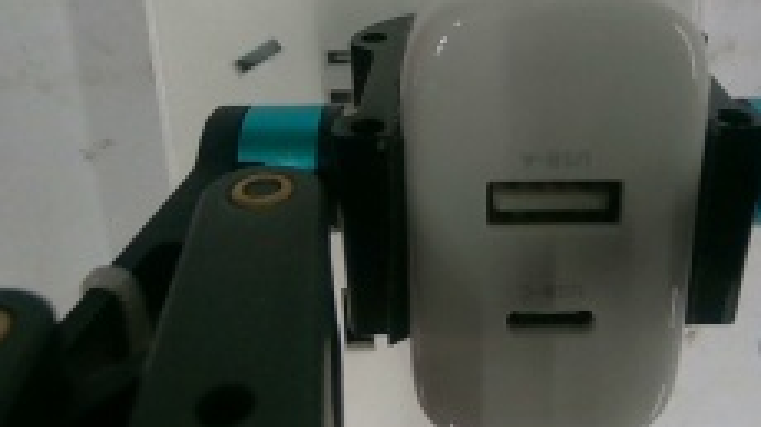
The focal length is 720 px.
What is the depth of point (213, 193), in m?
0.07
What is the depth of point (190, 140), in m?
0.11
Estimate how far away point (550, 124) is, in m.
0.08
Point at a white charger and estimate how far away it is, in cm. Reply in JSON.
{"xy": [554, 84], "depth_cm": 7.6}
